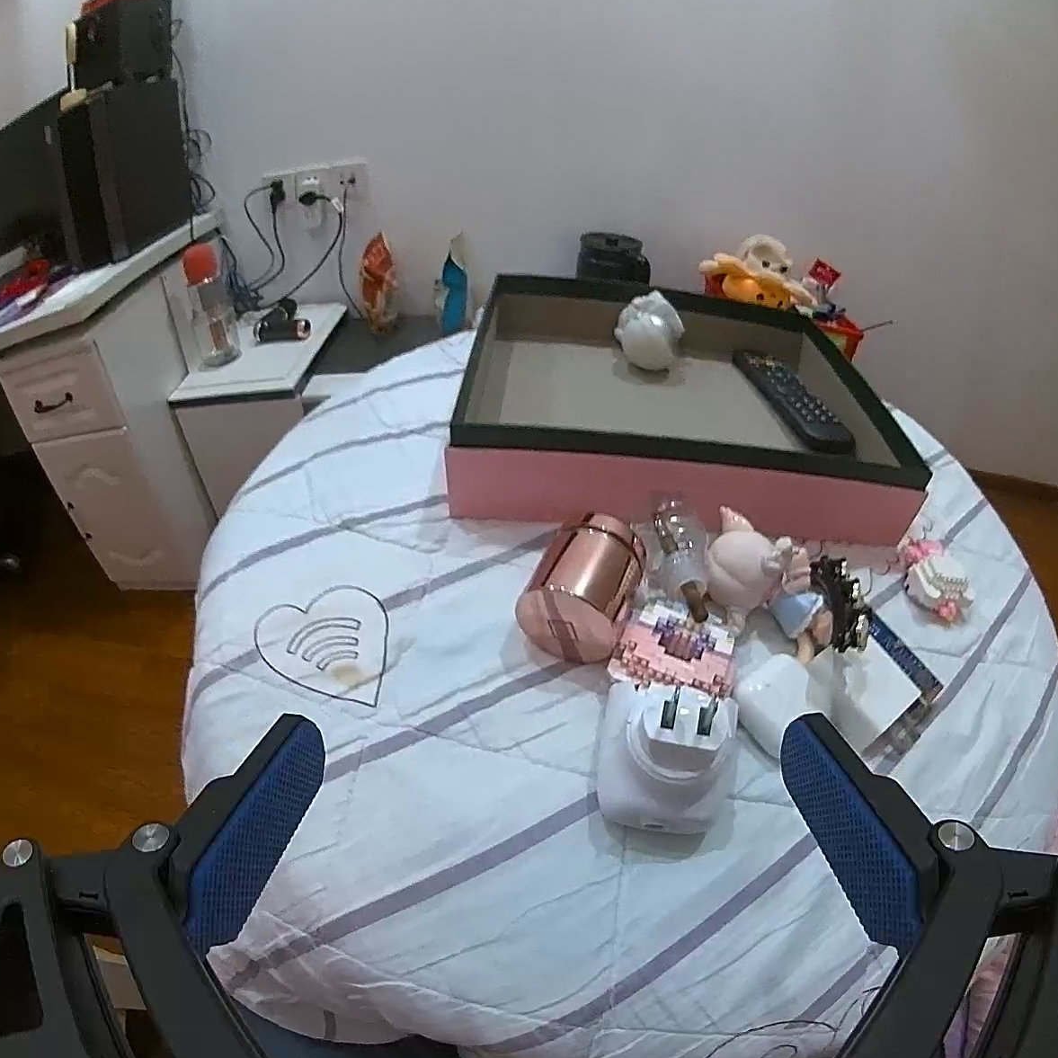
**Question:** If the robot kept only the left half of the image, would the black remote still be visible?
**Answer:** no

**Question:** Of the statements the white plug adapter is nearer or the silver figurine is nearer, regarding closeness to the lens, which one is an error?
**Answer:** the silver figurine is nearer

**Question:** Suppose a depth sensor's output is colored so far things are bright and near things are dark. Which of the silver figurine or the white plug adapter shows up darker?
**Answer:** the white plug adapter

